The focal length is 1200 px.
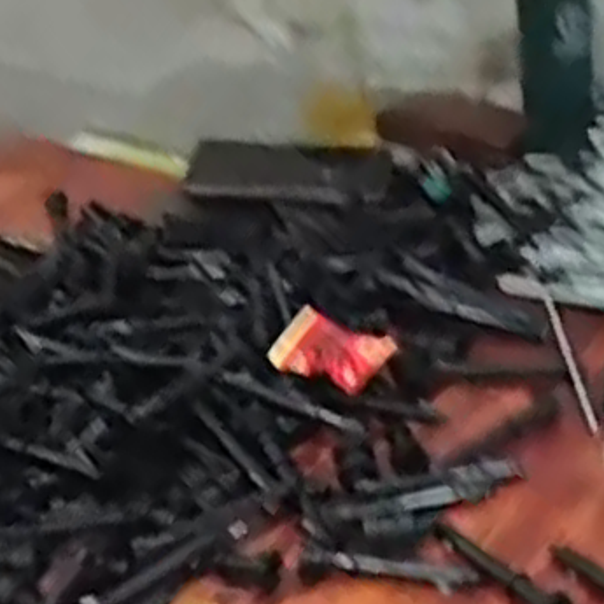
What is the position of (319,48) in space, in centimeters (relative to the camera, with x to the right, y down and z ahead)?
(1.7, -24.4, 116.4)

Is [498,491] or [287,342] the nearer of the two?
[498,491]

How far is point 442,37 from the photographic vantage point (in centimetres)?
128.0

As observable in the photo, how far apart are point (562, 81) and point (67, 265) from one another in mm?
437

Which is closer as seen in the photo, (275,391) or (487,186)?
(275,391)

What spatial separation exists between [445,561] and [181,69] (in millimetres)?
1014

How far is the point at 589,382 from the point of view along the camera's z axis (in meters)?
0.737

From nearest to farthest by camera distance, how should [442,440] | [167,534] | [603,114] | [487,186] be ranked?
[167,534] → [442,440] → [603,114] → [487,186]

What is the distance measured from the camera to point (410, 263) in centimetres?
84.2

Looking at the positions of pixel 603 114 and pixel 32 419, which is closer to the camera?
pixel 32 419

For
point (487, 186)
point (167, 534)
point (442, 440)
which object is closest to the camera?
point (167, 534)

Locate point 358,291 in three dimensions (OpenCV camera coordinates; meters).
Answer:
(0.039, -0.007, 0.824)

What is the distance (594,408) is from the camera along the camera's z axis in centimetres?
72.3

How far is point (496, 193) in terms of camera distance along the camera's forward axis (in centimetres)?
101.6

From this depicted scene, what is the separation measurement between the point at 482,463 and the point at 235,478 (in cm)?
14.2

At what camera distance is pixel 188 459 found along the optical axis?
708 millimetres

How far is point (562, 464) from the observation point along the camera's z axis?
0.686 m

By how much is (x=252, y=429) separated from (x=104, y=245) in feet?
0.922

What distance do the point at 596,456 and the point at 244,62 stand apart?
34.31 inches

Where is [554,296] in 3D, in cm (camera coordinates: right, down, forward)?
(17.2, -0.4, 81.5)

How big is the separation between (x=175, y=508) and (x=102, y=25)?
1.002 metres

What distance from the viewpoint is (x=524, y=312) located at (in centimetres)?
81.0

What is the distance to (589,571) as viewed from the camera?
23.54 inches
